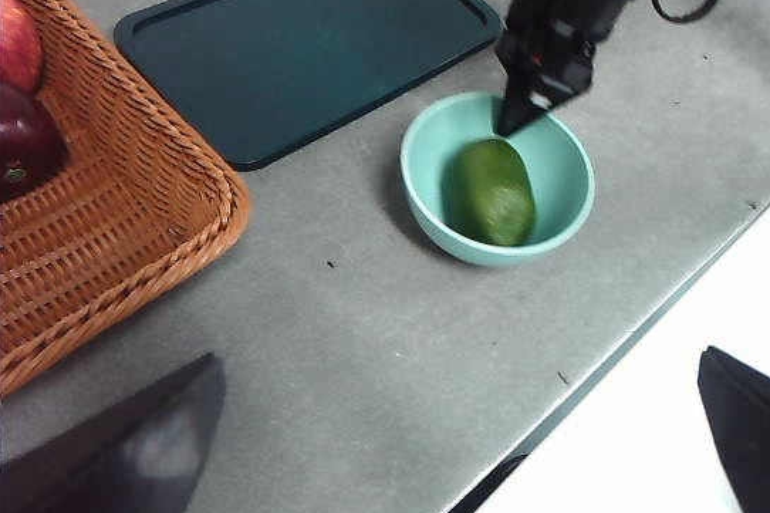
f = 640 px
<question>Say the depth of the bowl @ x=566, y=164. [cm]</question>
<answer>43.1</answer>
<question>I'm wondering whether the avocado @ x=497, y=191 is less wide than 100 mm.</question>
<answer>Yes.</answer>
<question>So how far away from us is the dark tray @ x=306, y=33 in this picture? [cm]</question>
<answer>50.7</answer>
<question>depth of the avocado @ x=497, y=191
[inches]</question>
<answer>15.7</answer>
